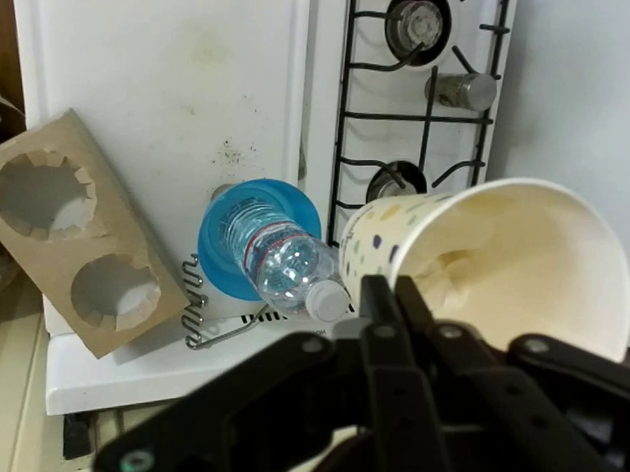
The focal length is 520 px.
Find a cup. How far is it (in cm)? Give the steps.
Position in the image: (508, 253)
Endpoints: (340, 246), (629, 276)
Size in the image = sqrt((629 - 340)**2 + (276 - 246)**2) = 291 px
Real size ~ 11.1 cm
Distance from the camera = focal length * real size / size in the image = 520 * 11.1 / 291 = 19.8 cm
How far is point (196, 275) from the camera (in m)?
0.581
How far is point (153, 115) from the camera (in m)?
0.538
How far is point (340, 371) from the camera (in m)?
0.122
